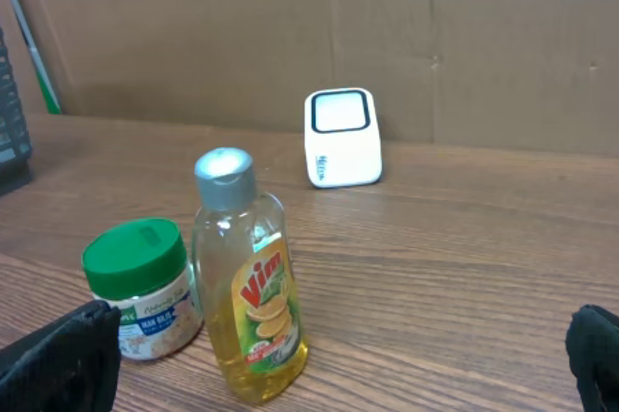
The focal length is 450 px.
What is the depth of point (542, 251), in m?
0.40
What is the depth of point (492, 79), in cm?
58.1
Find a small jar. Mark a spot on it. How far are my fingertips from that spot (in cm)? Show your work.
Where the fingertips would meet: at (354, 326), depth ≈ 9.5 cm
Small jar: at (134, 259), depth ≈ 29.9 cm
Ahead = object depth - fingertip depth = 29.9 - 9.5 = 20.4 cm
Right of the fingertips ≈ -14.8 cm
Down from the fingertips ≈ 3.1 cm
Total distance = sqrt(ahead^2 + right^2 + down^2) = sqrt(20.4^2 + (-14.8)^2 + 3.1^2) = 25.4 cm
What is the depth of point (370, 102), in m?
0.58
